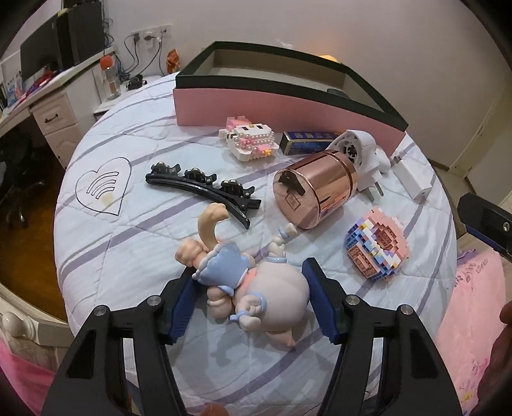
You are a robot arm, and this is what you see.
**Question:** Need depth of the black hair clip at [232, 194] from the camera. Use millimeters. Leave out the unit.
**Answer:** 143

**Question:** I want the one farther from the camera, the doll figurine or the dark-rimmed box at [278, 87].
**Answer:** dark-rimmed box

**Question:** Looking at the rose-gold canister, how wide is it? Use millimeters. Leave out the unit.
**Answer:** 42

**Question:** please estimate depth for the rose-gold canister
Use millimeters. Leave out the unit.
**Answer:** 116

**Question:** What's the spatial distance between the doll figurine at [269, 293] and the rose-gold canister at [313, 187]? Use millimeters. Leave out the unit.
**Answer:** 68

